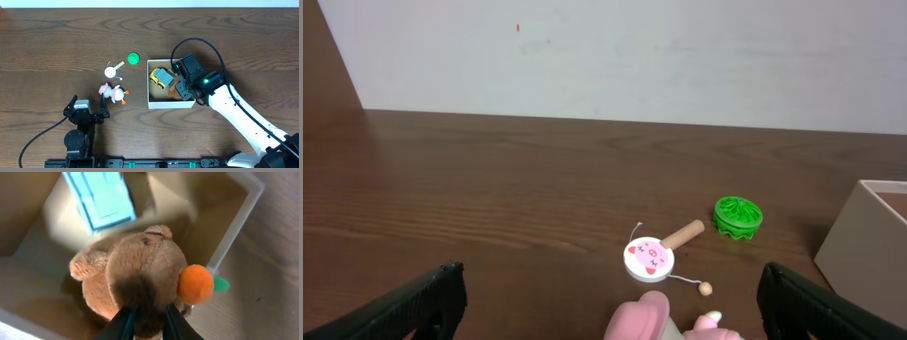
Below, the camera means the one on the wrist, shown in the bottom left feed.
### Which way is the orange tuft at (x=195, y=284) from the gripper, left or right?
Confirmed: right.

